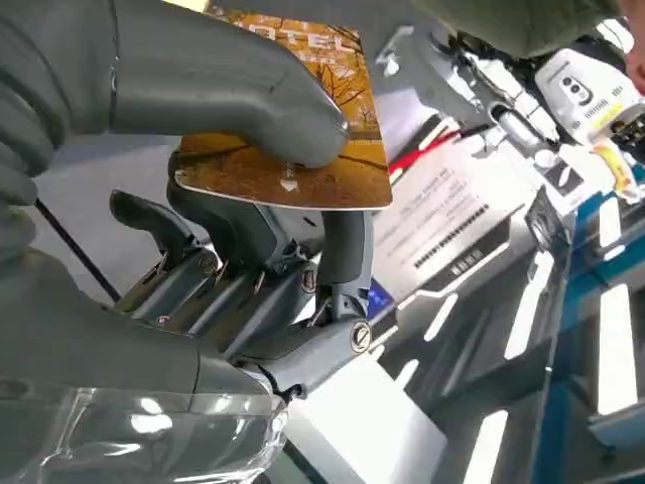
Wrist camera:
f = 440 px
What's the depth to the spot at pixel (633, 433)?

2.010 m.

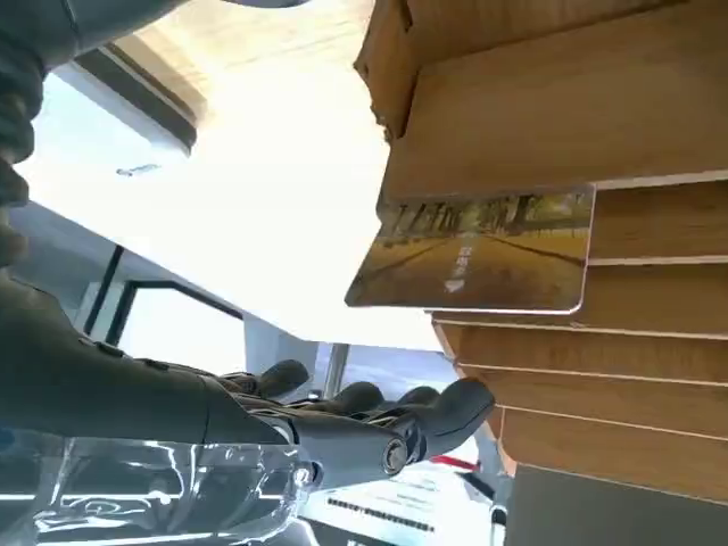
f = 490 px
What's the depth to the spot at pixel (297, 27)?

0.193 m.

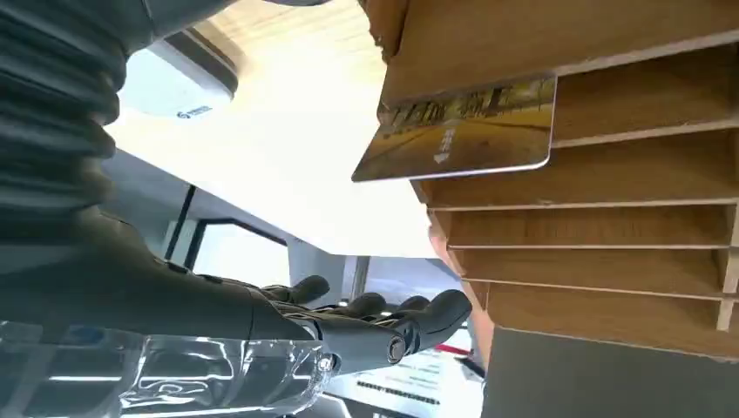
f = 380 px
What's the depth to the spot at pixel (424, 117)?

0.116 m.

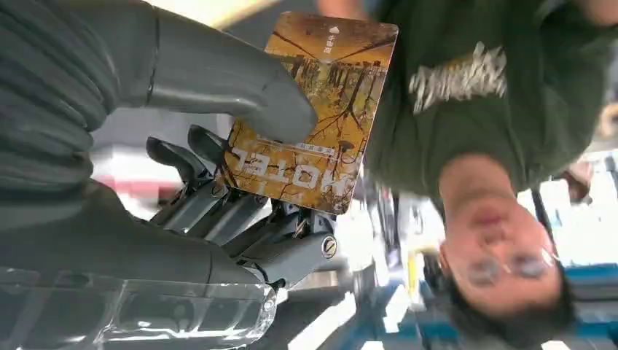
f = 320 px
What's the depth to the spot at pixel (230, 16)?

0.538 m.

